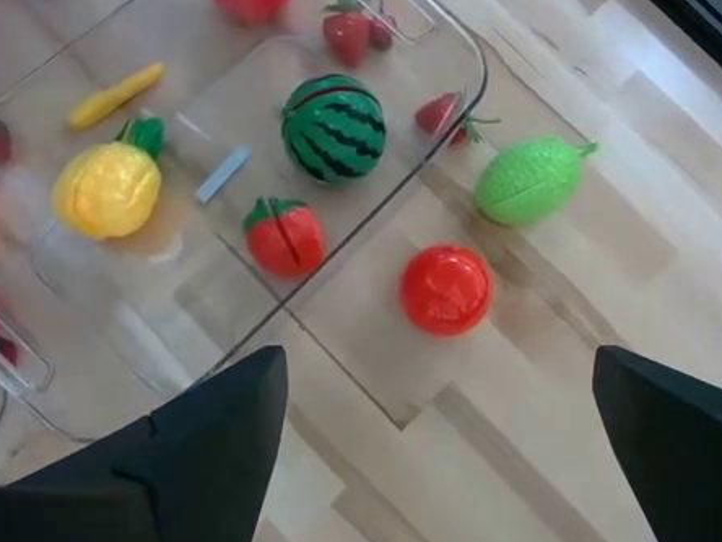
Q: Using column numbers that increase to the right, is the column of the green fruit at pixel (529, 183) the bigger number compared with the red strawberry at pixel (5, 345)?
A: yes
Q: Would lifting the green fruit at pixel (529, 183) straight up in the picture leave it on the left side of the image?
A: no
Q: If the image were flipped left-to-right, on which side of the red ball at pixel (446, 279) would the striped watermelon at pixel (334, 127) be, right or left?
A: right
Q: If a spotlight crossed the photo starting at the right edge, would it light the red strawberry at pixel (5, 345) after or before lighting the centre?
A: after
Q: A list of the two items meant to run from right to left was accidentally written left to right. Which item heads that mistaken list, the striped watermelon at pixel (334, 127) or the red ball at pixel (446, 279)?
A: the striped watermelon
